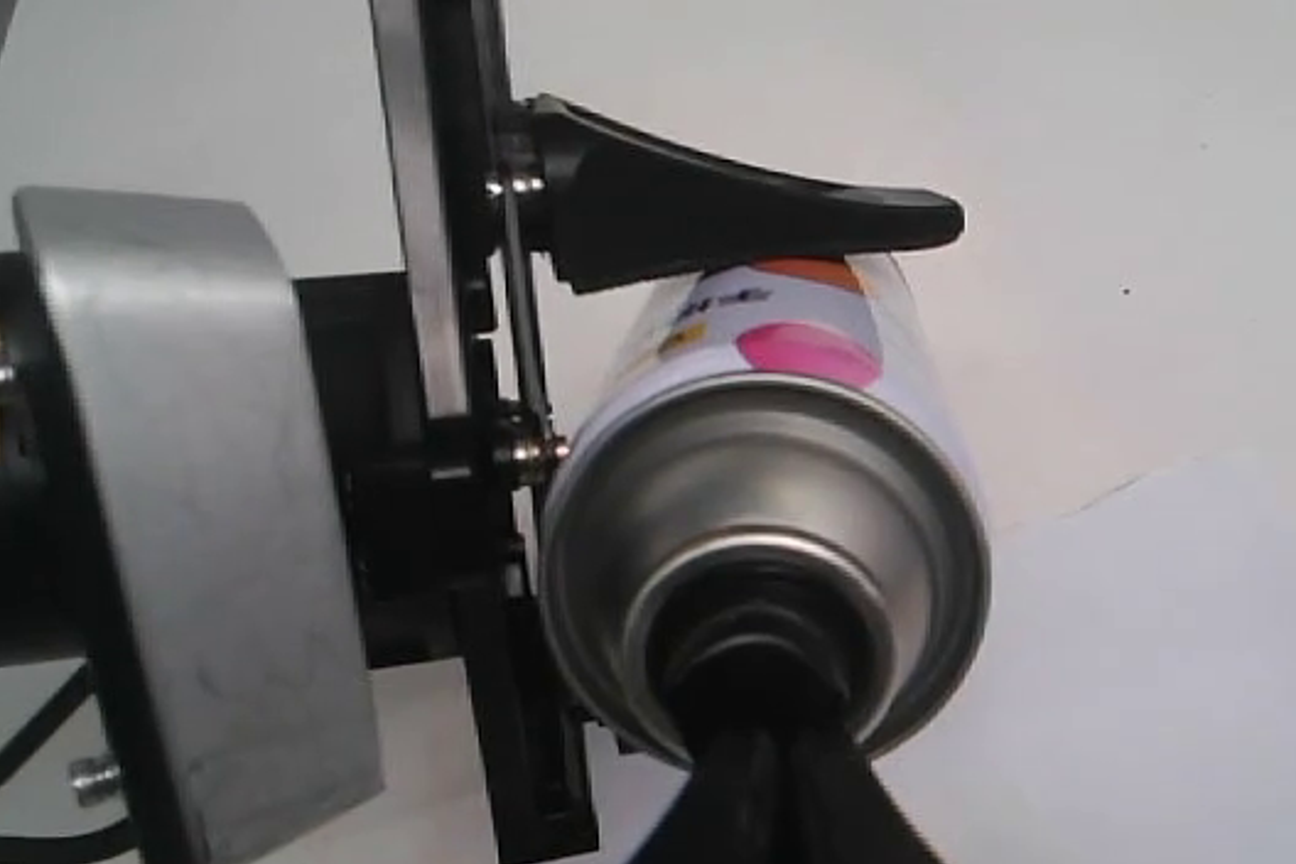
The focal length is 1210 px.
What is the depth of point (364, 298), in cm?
19.2
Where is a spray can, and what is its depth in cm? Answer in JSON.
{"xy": [769, 435], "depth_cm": 15.1}
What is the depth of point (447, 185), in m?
0.19
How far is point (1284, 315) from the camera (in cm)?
35.4
